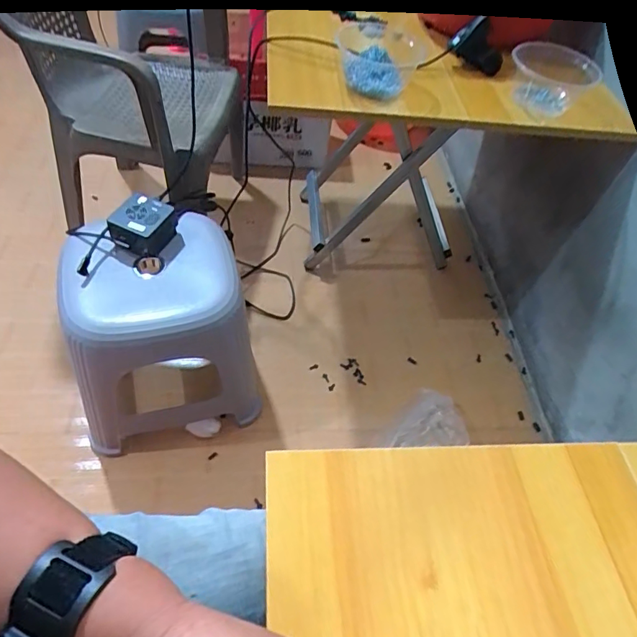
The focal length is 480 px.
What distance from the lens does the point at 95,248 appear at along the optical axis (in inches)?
27.86

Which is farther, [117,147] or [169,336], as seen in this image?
[117,147]

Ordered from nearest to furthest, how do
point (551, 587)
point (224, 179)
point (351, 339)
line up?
point (551, 587) → point (351, 339) → point (224, 179)

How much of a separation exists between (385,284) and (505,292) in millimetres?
271

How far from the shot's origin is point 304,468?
0.35m

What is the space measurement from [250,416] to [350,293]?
398 mm

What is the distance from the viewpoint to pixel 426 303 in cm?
107.5

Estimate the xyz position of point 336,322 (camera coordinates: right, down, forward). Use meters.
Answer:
(0.039, 0.009, 1.053)

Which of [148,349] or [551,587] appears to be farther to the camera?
[148,349]

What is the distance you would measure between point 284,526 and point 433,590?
10.7 cm

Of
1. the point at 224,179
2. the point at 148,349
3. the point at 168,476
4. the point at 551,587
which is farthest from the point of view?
the point at 224,179

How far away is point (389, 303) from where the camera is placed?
109.1 centimetres

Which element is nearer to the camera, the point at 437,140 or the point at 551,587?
the point at 551,587

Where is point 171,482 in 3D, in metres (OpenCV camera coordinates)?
(-0.246, 0.275, 0.804)

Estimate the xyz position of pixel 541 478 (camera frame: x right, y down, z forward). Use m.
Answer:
(0.173, 0.124, 0.373)

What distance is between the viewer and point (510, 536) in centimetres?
34.6

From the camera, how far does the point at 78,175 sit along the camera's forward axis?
951 millimetres

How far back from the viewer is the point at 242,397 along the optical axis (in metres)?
0.83

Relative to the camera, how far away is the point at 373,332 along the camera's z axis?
1.05 m

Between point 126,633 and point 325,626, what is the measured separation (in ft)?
0.43

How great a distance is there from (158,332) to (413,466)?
42.1cm

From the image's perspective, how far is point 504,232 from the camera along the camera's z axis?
1.12 m

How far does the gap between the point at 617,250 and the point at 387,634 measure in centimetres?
71.5
